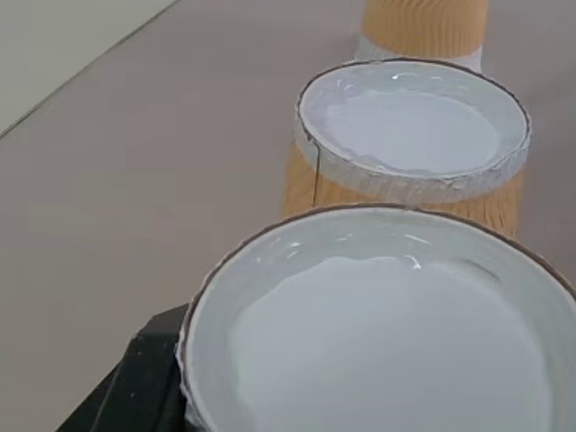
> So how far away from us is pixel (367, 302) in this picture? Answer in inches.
Somewhere near 3.1in.
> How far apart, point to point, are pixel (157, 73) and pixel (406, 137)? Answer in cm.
approx 24.1cm
